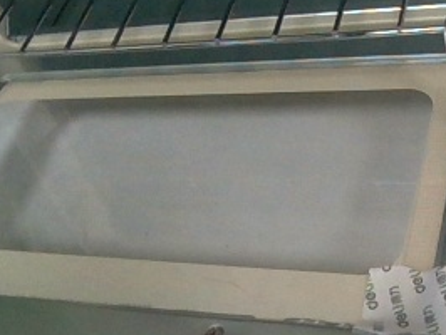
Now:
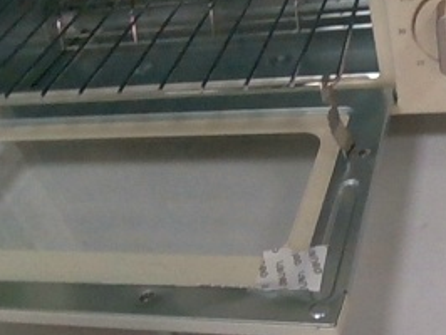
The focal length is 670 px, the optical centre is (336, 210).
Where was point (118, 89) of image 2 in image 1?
[166, 30]
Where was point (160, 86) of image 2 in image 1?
[220, 24]
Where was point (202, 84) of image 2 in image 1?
[276, 21]
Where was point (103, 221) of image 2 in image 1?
[163, 200]
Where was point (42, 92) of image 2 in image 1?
[72, 35]
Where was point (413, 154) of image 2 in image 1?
out of view
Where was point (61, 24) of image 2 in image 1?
out of view
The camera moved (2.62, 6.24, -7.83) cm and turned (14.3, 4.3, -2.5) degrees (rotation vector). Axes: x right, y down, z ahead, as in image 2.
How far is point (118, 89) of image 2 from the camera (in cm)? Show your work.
In image 1: (166, 30)
Lens distortion: small
Corrected for the turn = (166, 30) rotated by (-14.3, -4.3, 2.5) degrees = (123, 191)
Shift in y = 191 - 89 = 102 px
Pixels from centre = 191 - 210 = -19 px
Depth = (focal length * move down - pixels from centre * move ahead) / shift = (670 * 6.24 - (-19) * (-7.83)) / 102 = (4180.8 - 148.77) / 102 = 4032.03 / 102 = 39.5 cm
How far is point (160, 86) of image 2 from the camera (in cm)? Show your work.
In image 1: (220, 24)
Lens distortion: small
Corrected for the turn = (220, 24) rotated by (-14.3, -4.3, 2.5) degrees = (177, 189)
Shift in y = 189 - 86 = 103 px
Pixels from centre = 189 - 210 = -21 px
Depth = (focal length * move down - pixels from centre * move ahead) / shift = (670 * 6.24 - (-21) * (-7.83)) / 103 = (4180.8 - 164.43) / 103 = 4016.37 / 103 = 39.0 cm
